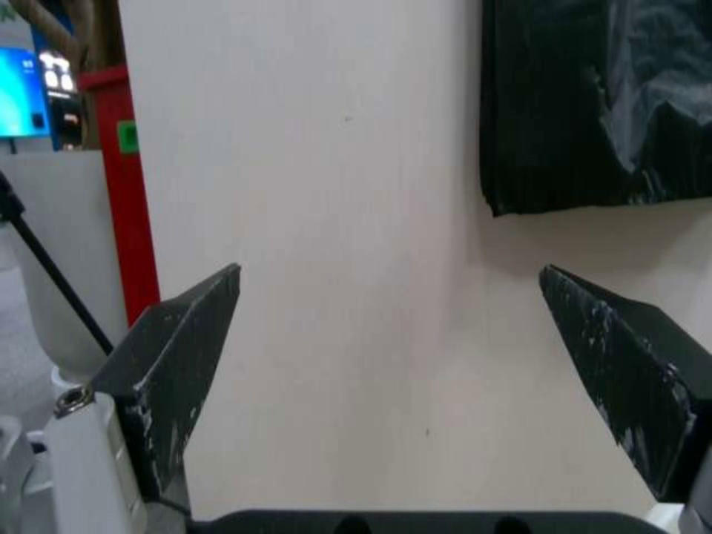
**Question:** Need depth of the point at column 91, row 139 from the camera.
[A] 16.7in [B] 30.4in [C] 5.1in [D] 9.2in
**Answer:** B

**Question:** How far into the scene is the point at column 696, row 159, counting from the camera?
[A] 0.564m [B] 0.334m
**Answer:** B

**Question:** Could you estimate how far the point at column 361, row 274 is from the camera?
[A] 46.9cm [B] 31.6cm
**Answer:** A

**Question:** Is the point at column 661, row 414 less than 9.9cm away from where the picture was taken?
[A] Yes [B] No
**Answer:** A

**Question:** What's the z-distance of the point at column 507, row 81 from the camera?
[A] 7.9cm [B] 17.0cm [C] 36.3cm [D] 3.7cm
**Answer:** C

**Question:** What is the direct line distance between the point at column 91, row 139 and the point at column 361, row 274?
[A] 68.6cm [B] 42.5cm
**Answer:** A

